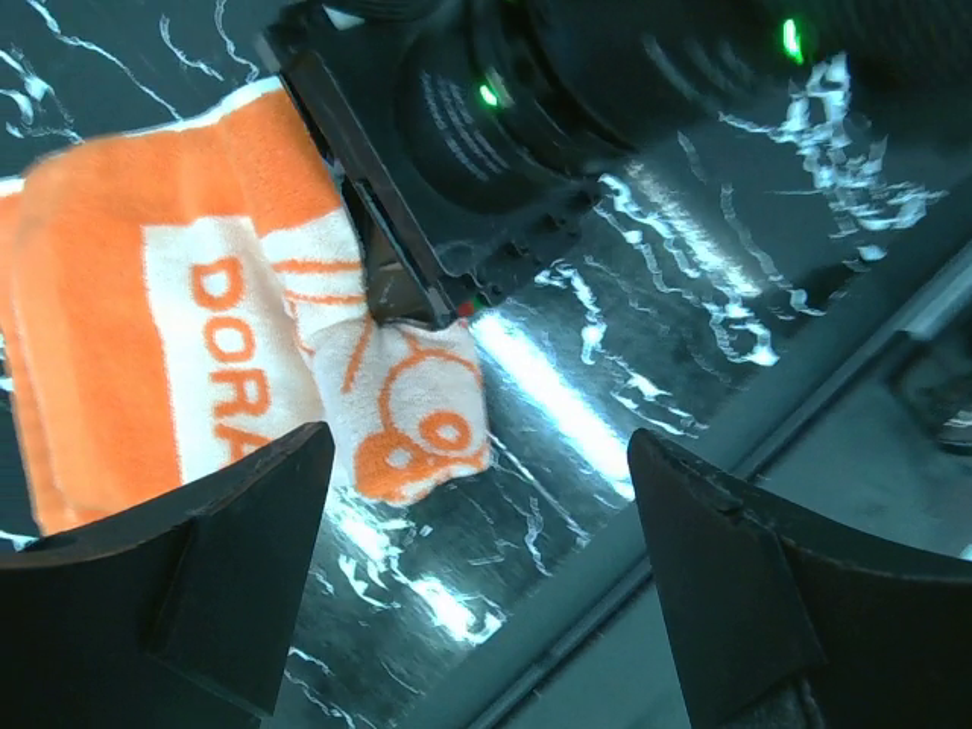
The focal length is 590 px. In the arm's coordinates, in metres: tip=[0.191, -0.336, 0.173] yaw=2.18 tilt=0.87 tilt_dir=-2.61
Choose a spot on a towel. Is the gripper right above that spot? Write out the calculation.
Towel: pixel (187, 322)
Spot straight below the gripper: (459, 414)
Offset right in the picture ≈ -0.131 m
Offset up in the picture ≈ 0.041 m
Picture right, in the arm's axes = (cos(yaw), sin(yaw)) = (cos(2.18), sin(2.18)) = (-0.572, 0.820)
Picture up, in the arm's axes = (-sin(yaw), cos(yaw)) = (-0.820, -0.572)
Move = offset right × picture right + offset up × picture up = -0.131 × (-0.572, 0.820) + 0.041 × (-0.820, -0.572) = (0.041, -0.131) m
Target = tip + move = (0.191, -0.336) + (0.041, -0.131) = (0.232, -0.467) m
Distance to move = √(0.041² + (-0.131)²) = 0.137 m
Lined up (within 0.02 m)? 0.137 ≥ 0.02, so no
